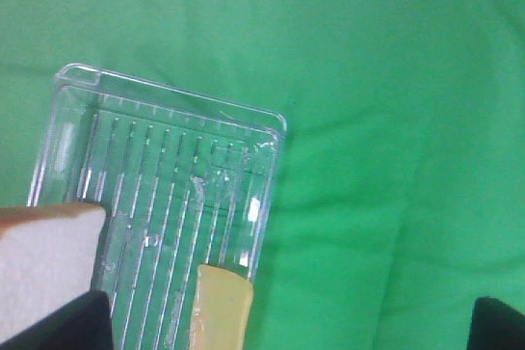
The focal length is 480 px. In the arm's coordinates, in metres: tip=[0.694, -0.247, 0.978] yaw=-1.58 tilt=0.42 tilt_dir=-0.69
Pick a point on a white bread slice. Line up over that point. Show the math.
White bread slice: at (40, 248)
Spot straight below the gripper: (201, 236)
Error right in the picture ≈ -0.084 m
Error up in the picture ≈ 0.003 m
Picture right, in the arm's axes = (cos(yaw), sin(yaw)) = (cos(-1.58), sin(-1.58)) = (-0.009, -1.000)
Picture up, in the arm's axes = (-sin(yaw), cos(yaw)) = (1.000, -0.009)
Move = error right * picture right + error up * picture up = -0.084 * (-0.009, -1.000) + 0.003 * (1.000, -0.009) = (0.004, 0.084) m
Target = tip + move = (0.694, -0.247) + (0.004, 0.084) = (0.698, -0.163) m
Length of the move = sqrt(0.004^2 + 0.084^2) = 0.084 m
Lined up before moving (within 0.02 m)? 0.084 >= 0.02, so no
